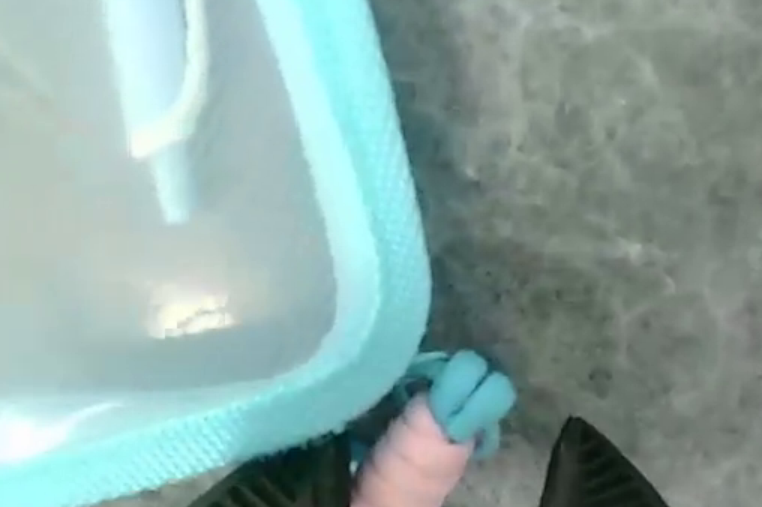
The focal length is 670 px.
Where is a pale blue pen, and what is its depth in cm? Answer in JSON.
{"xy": [155, 9], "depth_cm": 11.0}
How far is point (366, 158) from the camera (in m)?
0.106
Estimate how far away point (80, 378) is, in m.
0.128
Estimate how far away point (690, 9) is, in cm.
10.6
